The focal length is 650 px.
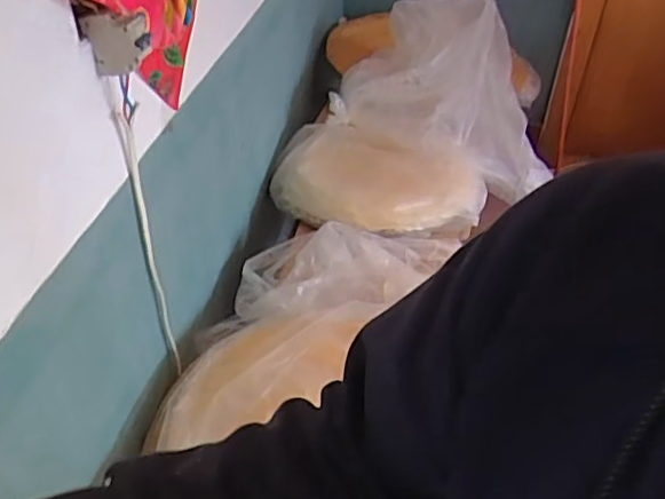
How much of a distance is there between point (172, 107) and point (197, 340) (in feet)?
1.65

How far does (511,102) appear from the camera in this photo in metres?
1.79

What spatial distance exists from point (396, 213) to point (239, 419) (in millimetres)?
691

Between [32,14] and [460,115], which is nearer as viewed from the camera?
[32,14]

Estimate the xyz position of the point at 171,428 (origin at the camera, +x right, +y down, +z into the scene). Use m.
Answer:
(-0.258, 0.286, 1.033)

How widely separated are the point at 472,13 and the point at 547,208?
1628mm

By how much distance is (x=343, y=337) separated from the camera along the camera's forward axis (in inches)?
44.70

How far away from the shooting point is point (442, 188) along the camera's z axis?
1572 millimetres

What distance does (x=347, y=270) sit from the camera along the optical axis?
140.6 cm

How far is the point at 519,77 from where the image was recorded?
2.21 metres

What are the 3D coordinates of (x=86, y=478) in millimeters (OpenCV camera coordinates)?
(-364, 339, 954)

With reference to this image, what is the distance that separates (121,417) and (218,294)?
43.2 centimetres

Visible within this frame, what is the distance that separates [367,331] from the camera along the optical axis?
0.45 metres

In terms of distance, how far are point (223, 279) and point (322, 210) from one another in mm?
294

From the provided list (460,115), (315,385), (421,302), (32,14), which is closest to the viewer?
(421,302)

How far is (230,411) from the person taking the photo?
3.386ft

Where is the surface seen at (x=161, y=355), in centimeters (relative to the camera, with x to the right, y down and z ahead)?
(-31.6, 19.6, 119.8)

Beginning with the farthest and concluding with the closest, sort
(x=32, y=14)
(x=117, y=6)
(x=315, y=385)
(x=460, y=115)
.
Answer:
(x=460, y=115) > (x=315, y=385) > (x=117, y=6) > (x=32, y=14)

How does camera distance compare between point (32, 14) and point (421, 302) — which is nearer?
point (421, 302)

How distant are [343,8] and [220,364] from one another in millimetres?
1554

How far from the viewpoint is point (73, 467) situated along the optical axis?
93.3cm

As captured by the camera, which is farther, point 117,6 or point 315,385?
point 315,385

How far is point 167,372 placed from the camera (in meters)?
1.24
